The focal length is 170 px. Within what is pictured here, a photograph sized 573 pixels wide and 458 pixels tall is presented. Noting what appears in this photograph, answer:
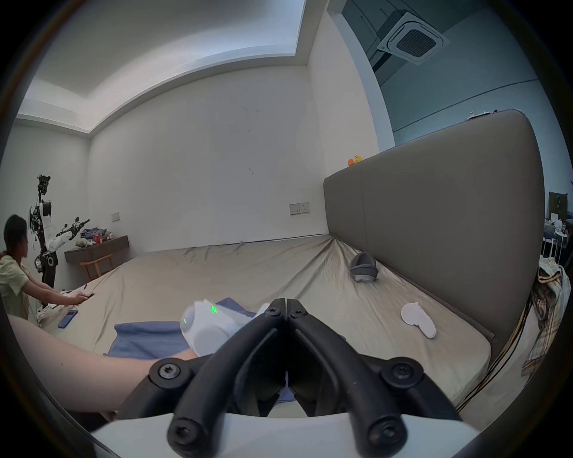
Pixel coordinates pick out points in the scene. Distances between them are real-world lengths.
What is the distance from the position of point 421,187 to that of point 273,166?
125.3 cm

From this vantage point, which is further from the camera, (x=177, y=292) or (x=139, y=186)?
(x=139, y=186)

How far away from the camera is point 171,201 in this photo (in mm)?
1426

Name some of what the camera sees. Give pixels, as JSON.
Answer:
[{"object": "blue phone", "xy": [67, 318]}]

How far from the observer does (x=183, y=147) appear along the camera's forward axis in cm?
135.4

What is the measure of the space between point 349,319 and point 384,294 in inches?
6.87

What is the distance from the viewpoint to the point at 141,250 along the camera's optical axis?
57.94 inches

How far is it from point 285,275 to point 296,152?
3.735 feet

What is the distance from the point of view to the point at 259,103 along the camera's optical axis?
134.0 centimetres

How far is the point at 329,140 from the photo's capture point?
1270mm

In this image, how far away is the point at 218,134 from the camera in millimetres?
1367

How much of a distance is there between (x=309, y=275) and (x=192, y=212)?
1.29 m

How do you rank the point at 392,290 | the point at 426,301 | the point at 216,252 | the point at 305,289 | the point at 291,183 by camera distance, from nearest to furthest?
the point at 426,301
the point at 392,290
the point at 305,289
the point at 216,252
the point at 291,183

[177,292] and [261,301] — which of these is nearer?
[261,301]

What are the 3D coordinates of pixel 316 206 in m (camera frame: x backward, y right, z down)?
(-1.524, 0.275, -0.205)

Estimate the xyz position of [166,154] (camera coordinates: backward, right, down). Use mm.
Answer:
(-1344, -1236, -774)

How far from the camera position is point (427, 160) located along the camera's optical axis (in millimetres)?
356

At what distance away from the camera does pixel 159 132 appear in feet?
4.24
